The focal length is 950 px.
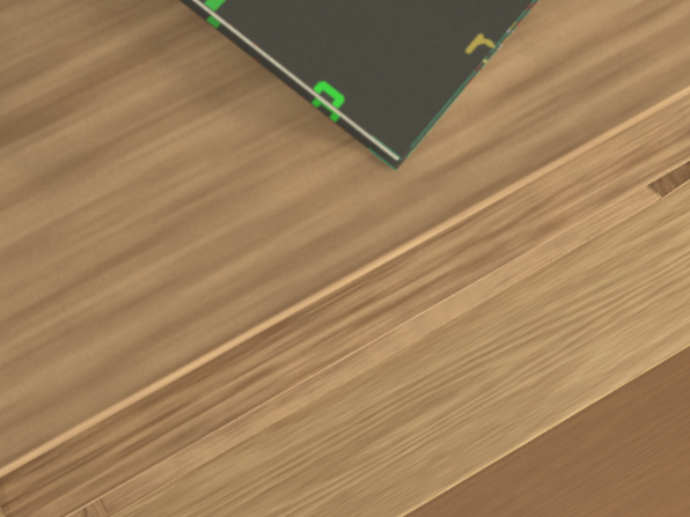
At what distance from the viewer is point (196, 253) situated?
223mm

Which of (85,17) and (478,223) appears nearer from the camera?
(85,17)

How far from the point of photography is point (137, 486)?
0.69 meters

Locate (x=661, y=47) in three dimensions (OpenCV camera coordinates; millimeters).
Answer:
(82, -55, 244)

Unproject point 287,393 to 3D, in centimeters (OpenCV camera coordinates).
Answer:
(-4.3, 10.2, 71.4)

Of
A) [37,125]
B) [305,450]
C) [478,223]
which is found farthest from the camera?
[305,450]

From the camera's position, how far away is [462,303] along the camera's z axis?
2.425 feet

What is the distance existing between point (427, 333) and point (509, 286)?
78 mm

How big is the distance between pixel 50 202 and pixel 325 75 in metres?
0.07

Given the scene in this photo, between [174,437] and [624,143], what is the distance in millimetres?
281

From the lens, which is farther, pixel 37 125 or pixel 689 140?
pixel 689 140

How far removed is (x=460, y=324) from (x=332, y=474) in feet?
0.50

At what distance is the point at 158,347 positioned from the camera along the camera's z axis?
217mm

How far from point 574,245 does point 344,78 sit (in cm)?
56.4

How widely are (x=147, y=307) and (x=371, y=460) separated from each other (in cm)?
52.5

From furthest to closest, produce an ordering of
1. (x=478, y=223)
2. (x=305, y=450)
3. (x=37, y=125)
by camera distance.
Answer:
(x=305, y=450) → (x=478, y=223) → (x=37, y=125)

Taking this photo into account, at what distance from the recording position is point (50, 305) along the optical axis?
0.22m

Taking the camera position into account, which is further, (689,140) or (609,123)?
(689,140)

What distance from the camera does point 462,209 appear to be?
0.23 meters

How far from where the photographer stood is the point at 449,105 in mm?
235

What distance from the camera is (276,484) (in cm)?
71.1

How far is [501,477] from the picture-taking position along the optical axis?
1.35 meters

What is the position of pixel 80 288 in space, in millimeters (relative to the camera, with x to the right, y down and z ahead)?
(-61, 7, 219)
